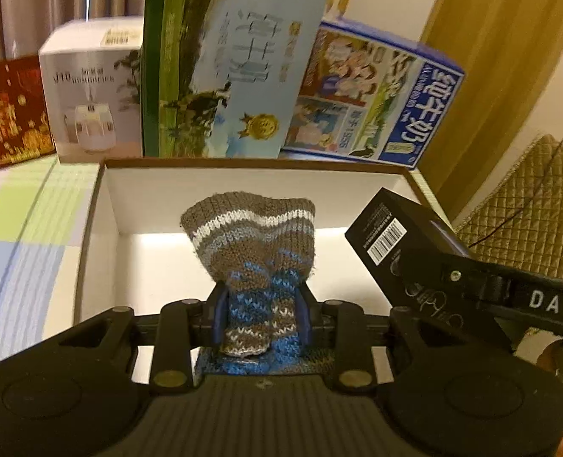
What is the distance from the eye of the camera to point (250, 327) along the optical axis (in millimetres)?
118

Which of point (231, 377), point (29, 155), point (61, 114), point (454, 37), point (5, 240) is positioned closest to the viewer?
point (231, 377)

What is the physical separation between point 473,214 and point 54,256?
1004 millimetres

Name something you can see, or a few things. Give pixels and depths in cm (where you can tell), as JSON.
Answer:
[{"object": "quilted chair", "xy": [542, 214]}, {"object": "mustard curtain", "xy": [504, 48], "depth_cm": 48.6}]

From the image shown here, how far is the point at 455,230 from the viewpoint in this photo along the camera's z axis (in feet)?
2.944

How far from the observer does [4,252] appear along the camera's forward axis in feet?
0.886

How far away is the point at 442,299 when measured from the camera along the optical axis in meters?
0.133

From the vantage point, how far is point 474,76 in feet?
1.772

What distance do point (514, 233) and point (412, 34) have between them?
0.591 meters

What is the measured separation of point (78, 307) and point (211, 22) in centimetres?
30.2

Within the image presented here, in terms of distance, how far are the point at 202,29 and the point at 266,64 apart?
0.089 metres

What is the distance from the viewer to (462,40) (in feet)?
1.531

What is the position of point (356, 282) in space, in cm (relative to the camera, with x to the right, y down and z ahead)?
(9.3, 6.7, 38.2)

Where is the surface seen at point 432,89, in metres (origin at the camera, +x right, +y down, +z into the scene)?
(0.250, -0.222, 0.437)

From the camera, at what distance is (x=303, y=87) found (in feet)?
1.385

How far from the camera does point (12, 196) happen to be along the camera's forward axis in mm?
316

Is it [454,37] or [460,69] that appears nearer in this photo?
[460,69]

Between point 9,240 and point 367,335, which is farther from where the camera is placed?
point 9,240
